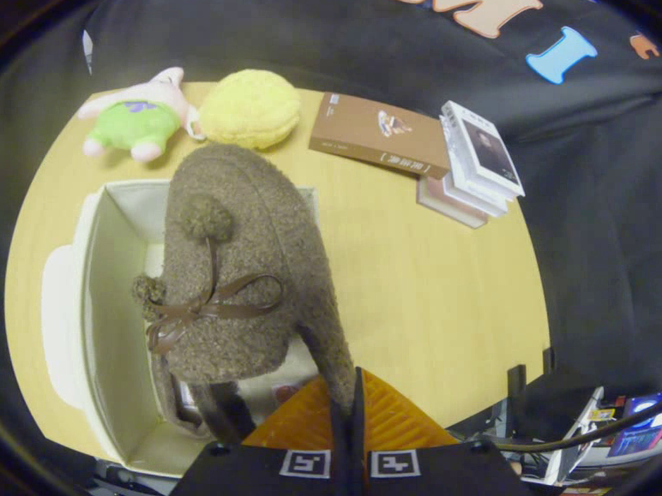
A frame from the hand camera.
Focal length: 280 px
Question: Which one is deeper in the image, pixel column 510, row 223 or pixel column 535, row 362?
Answer: Pixel column 510, row 223.

Question: What's the spatial distance between pixel column 535, row 362 and pixel column 366, row 201?
Answer: 58.6 centimeters.

Question: Which lies at the greater depth: pixel column 346, row 206 or pixel column 154, row 138?
Answer: Pixel column 346, row 206.

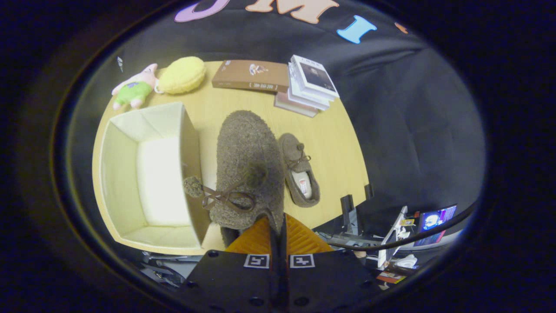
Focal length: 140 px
Question: Which one is deeper in the image, pixel column 339, row 131 or pixel column 165, row 192?
Answer: Pixel column 339, row 131.

Question: What's the spatial distance between pixel column 389, row 180 and pixel column 314, row 216?
Answer: 86.4 centimeters.

Question: Which lies at the greater depth: pixel column 314, row 216 or pixel column 183, row 238?
Answer: Pixel column 314, row 216.

